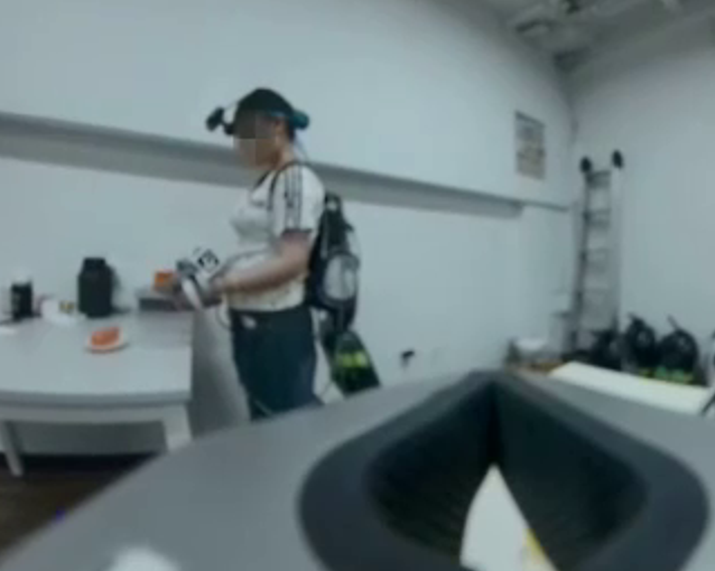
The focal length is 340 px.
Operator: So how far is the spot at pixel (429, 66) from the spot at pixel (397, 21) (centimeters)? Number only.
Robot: 36.1
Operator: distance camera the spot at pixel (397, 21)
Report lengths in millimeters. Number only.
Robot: 1754
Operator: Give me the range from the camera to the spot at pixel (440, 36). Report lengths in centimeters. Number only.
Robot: 190.0
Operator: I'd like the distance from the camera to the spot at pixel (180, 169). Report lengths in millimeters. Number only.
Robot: 1564
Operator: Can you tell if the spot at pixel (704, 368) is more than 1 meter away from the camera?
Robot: Yep
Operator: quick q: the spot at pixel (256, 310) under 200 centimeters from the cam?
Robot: Yep
